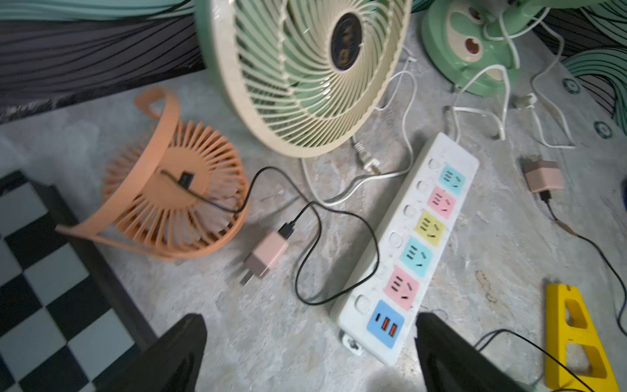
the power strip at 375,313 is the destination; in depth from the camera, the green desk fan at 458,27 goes closer
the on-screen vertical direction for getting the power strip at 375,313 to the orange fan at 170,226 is up
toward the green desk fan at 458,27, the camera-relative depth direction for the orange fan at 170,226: farther
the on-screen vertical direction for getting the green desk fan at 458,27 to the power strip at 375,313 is down
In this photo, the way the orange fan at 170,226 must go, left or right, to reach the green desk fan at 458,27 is right.
